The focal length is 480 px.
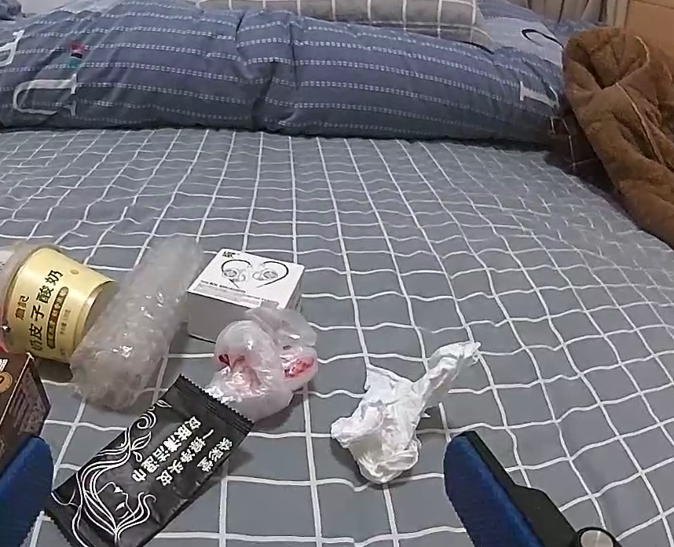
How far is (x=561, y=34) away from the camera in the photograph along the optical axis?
3.447ft

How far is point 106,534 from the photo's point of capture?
19.5 centimetres

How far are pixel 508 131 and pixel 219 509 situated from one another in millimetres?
917

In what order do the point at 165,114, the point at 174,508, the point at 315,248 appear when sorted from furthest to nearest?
the point at 165,114
the point at 315,248
the point at 174,508

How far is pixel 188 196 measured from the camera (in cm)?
57.4

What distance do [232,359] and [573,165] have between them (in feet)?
2.74

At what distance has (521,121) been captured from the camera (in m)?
0.91

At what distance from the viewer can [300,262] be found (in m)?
0.46

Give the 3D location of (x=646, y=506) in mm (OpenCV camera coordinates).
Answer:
(216, 146, 248)

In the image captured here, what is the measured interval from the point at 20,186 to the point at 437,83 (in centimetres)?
72.0

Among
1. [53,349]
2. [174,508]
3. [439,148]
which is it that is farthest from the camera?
[439,148]

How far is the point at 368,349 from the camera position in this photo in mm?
363

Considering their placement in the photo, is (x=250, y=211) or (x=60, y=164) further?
(x=60, y=164)

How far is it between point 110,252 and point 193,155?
33.1 centimetres

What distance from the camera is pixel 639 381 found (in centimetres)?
35.6

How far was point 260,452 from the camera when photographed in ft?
0.87

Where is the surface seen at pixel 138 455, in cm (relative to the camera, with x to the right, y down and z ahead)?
(-10.5, 9.9, 23.3)

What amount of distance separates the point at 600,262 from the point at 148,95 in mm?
751

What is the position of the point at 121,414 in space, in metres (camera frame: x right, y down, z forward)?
(-0.134, 0.089, 0.273)

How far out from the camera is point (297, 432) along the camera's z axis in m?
0.28

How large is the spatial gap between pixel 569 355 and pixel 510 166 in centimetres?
56.2

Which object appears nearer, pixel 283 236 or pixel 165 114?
pixel 283 236

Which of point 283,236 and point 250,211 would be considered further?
point 250,211
